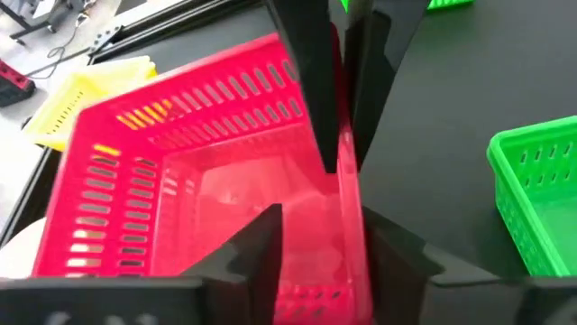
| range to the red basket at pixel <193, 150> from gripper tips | 120 millimetres. |
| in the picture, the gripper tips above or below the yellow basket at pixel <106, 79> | Below. |
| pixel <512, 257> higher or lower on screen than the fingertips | Lower. |
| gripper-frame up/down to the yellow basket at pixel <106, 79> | Up by 31 millimetres. |
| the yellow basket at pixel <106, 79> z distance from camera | 382 millimetres. |
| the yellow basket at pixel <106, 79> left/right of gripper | Left. |
